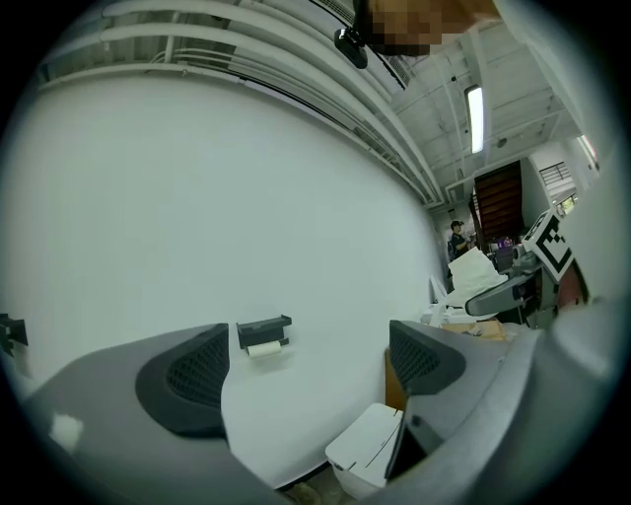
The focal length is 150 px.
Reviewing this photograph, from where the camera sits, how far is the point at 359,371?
27.80 inches

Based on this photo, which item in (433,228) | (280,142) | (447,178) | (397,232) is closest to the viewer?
(280,142)

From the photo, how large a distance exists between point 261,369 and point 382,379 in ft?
2.955

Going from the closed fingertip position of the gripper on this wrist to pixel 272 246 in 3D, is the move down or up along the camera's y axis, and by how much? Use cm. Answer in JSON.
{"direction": "up", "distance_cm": 7.3}

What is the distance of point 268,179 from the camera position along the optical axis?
2.132 ft

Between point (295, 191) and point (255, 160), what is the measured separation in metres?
0.251

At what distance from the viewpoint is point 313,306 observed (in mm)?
635

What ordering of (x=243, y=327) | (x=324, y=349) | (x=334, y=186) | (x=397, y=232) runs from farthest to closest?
1. (x=397, y=232)
2. (x=334, y=186)
3. (x=324, y=349)
4. (x=243, y=327)

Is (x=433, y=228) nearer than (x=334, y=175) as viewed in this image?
No

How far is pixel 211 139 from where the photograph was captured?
1.660 ft

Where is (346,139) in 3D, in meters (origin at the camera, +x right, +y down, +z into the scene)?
(0.315, -1.138, 1.297)

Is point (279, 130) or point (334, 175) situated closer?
point (279, 130)

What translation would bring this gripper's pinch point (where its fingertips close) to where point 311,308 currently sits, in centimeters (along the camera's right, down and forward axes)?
(-2.8, 19.8, 51.7)

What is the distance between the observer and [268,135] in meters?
0.711

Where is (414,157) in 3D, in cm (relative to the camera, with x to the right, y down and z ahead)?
(147.9, -140.2, 176.9)

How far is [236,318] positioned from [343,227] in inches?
28.62

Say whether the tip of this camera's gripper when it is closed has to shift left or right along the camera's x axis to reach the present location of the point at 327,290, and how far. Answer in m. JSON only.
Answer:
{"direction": "right", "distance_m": 0.051}

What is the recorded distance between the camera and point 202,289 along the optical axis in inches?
15.88

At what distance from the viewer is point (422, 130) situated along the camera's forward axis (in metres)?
1.435

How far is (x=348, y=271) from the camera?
82.4 cm

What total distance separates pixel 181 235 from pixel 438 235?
4923 millimetres

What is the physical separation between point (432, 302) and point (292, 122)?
8.898ft

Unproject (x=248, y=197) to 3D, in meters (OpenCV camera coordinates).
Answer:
(-0.278, -0.222, 0.571)

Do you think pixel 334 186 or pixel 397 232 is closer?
pixel 334 186

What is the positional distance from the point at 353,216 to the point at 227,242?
2.585 ft

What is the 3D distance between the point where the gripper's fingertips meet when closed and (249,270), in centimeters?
47.3

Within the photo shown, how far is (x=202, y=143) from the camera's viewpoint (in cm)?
47.9
